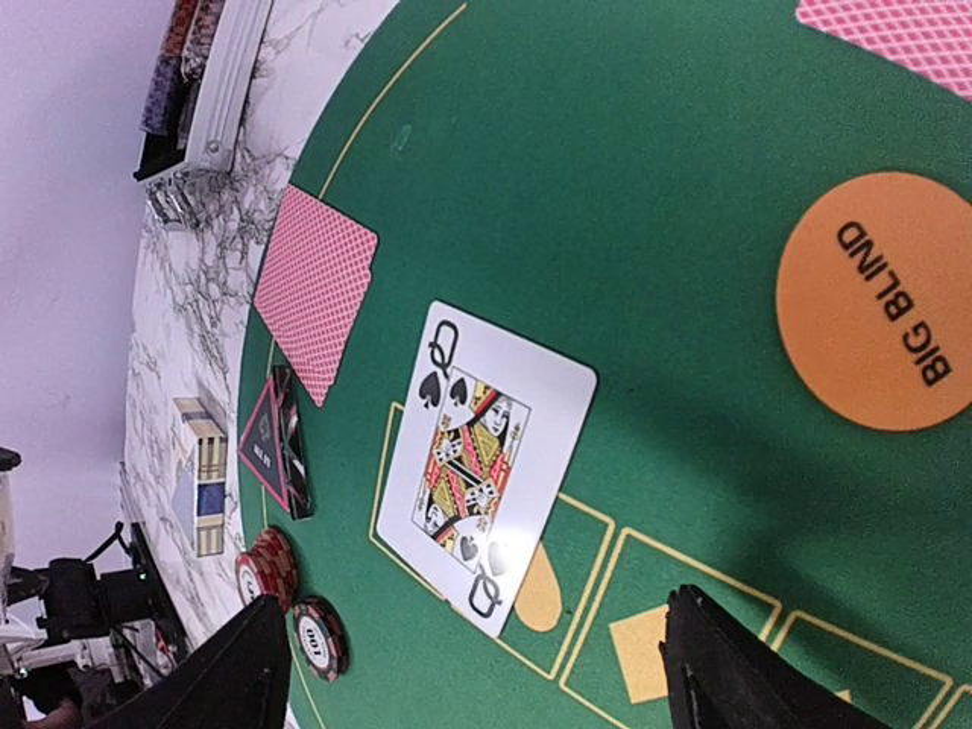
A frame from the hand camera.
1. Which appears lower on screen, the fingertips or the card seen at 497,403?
the fingertips
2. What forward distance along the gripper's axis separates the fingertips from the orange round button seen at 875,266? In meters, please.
0.016
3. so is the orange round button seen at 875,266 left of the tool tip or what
no
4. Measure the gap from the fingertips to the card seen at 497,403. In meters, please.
0.066
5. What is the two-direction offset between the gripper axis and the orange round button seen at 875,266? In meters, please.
right 0.075, then up 0.070
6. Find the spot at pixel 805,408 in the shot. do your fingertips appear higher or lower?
lower
